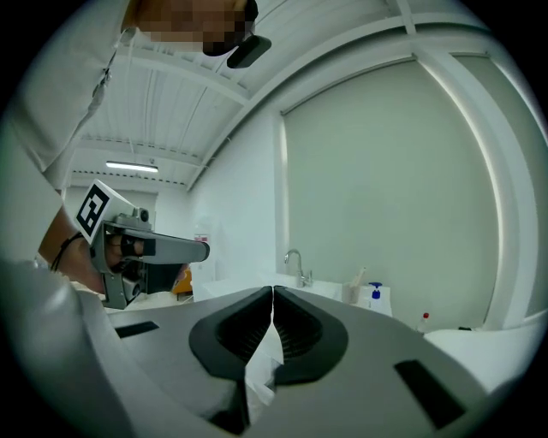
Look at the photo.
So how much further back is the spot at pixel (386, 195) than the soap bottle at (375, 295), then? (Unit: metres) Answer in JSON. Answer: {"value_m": 0.31}
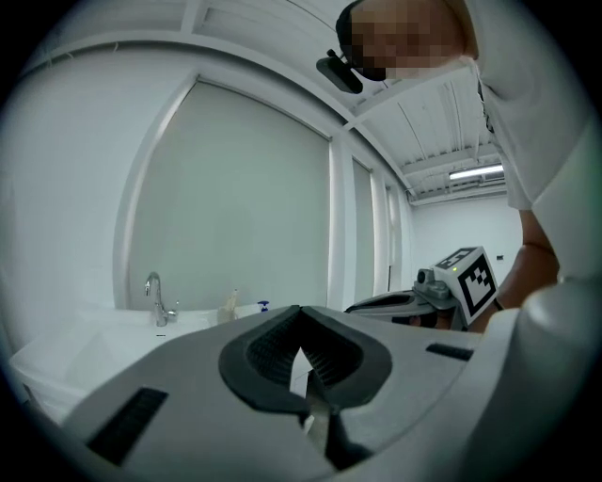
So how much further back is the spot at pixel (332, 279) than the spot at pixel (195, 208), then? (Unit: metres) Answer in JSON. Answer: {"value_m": 0.69}
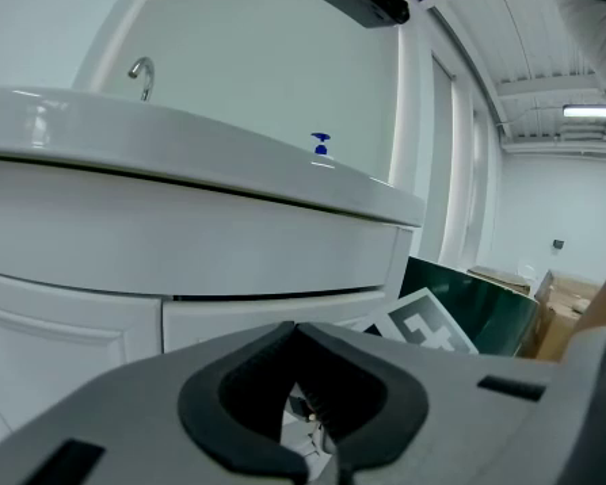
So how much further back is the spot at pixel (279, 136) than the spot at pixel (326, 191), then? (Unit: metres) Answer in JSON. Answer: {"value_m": 0.61}
